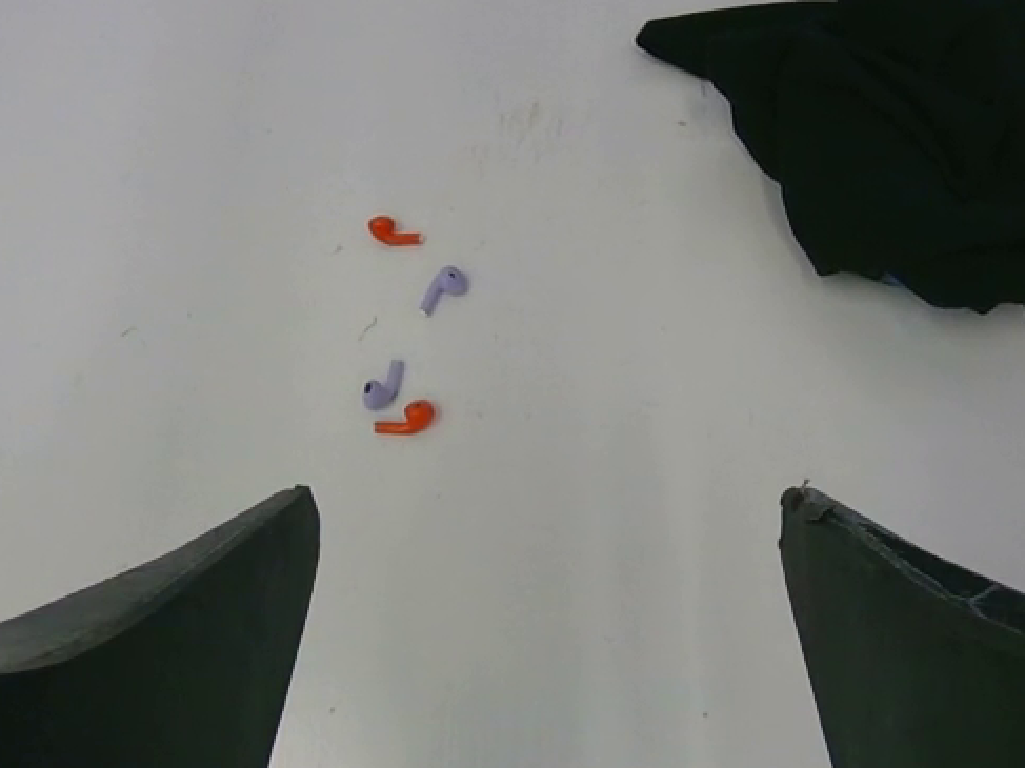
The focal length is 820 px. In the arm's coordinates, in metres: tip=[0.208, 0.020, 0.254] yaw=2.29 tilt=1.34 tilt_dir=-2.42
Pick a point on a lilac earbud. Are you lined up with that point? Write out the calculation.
Lilac earbud: pixel (453, 283)
Where the gripper would land if lowered straight down: (568, 683)
Offset right in the image ≈ -0.062 m
Offset up in the image ≈ 0.213 m
Image right, in the arm's axes = (cos(yaw), sin(yaw)) = (cos(2.29), sin(2.29)) = (-0.659, 0.752)
Image up, in the arm's axes = (-sin(yaw), cos(yaw)) = (-0.752, -0.659)
Move = offset right · image right + offset up · image up = -0.062 · (-0.659, 0.752) + 0.213 · (-0.752, -0.659) = (-0.119, -0.187) m
New position = tip + move = (0.208, 0.020) + (-0.119, -0.187) = (0.089, -0.167) m
Distance to move = √((-0.119)² + (-0.187)²) = 0.222 m
Lined up (within 0.02 m)? 0.222 ≥ 0.02, so no
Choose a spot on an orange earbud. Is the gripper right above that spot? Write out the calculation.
Orange earbud: pixel (419, 413)
Where the gripper would land if lowered straight down: (568, 683)
Offset right in the image ≈ -0.075 m
Offset up in the image ≈ 0.132 m
Image right, in the arm's axes = (cos(yaw), sin(yaw)) = (cos(2.29), sin(2.29)) = (-0.659, 0.752)
Image up, in the arm's axes = (-sin(yaw), cos(yaw)) = (-0.752, -0.659)
Move = offset right · image right + offset up · image up = -0.075 · (-0.659, 0.752) + 0.132 · (-0.752, -0.659) = (-0.050, -0.143) m
New position = tip + move = (0.208, 0.020) + (-0.050, -0.143) = (0.158, -0.123) m
Distance to move = √((-0.050)² + (-0.143)²) = 0.151 m
Lined up (within 0.02 m)? 0.151 ≥ 0.02, so no
